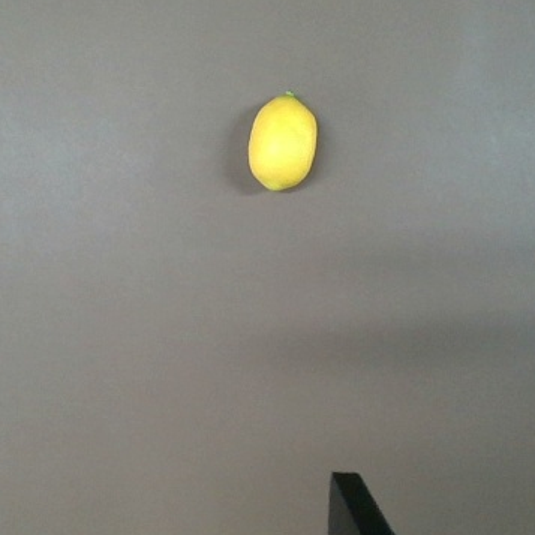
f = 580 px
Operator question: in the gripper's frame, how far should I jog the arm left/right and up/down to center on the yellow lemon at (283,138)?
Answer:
right by 3.5 inches, then up by 6.2 inches
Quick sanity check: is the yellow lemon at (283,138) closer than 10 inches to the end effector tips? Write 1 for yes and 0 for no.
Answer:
0
